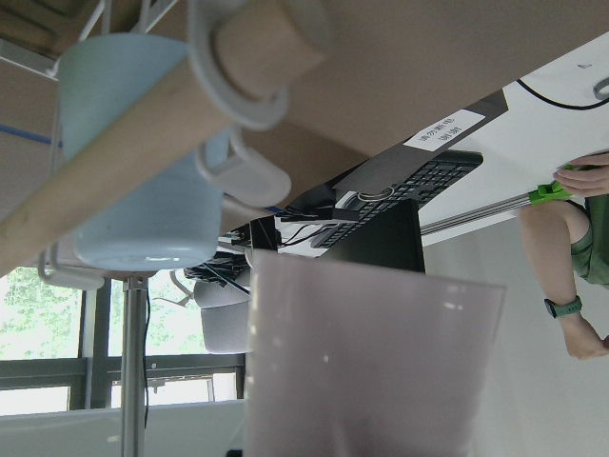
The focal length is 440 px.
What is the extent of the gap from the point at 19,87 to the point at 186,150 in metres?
0.303

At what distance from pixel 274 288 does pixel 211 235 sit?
8.8 centimetres

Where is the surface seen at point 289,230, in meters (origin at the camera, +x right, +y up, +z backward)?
(-0.034, -0.008, -0.945)

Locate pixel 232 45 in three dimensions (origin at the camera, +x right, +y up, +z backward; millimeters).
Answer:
(-11, 26, -64)

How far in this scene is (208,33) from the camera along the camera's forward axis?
67 mm

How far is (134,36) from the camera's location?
6.49 inches

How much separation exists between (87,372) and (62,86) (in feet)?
6.969

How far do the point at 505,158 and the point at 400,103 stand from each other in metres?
0.437

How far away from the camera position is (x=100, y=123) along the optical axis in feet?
0.533

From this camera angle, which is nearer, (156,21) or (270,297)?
(270,297)

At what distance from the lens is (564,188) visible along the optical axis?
0.827 metres

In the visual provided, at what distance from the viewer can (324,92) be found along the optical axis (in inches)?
13.89

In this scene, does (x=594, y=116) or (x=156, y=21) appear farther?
(x=594, y=116)

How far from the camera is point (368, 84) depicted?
0.348 metres

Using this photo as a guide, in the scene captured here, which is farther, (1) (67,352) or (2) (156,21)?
(1) (67,352)

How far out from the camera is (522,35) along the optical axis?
313 millimetres

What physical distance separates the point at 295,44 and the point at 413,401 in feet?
0.240

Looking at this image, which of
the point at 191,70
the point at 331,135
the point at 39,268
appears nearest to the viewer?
the point at 191,70

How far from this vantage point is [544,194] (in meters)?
0.871

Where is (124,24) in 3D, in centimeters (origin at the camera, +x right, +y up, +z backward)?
(-11.1, 12.4, -26.9)

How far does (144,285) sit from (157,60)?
68.1 centimetres

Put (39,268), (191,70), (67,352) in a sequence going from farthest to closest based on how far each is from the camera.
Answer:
(67,352) → (39,268) → (191,70)

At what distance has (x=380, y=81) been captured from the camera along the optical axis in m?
0.345
